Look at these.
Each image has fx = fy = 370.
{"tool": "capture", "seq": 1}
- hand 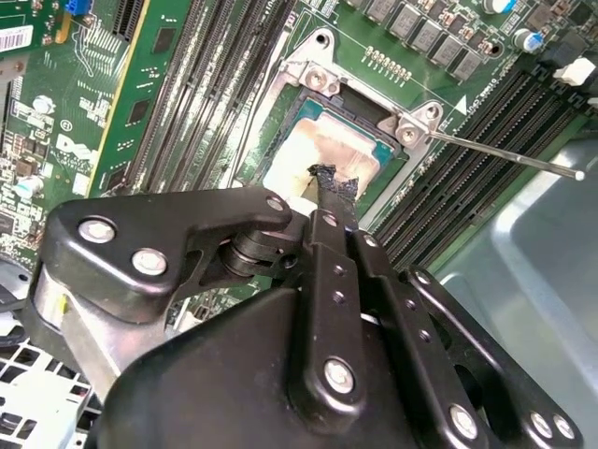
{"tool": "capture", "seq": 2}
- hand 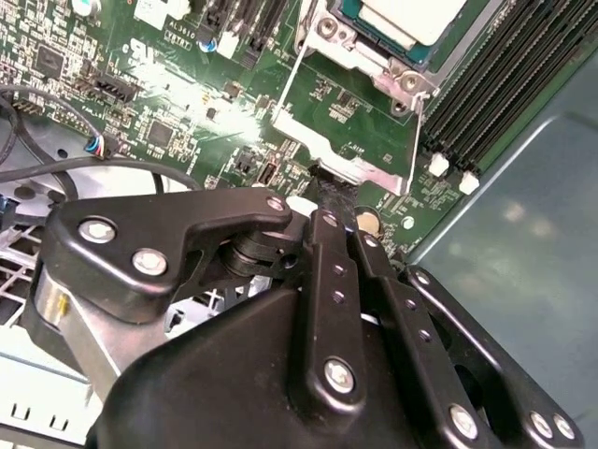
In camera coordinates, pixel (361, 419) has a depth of 6.5 centimeters.
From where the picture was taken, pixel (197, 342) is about 6.3 centimeters away.
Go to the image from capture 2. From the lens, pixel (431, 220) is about 22.1 centimeters away.
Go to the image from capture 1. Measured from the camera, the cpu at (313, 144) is 16.1 centimeters away.
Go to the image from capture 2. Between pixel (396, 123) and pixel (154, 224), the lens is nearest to pixel (154, 224).
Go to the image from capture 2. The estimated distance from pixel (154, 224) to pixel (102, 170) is 16.7 centimeters.
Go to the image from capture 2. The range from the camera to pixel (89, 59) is 17.5 centimeters.
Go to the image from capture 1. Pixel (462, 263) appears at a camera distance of 19.5 centimeters.
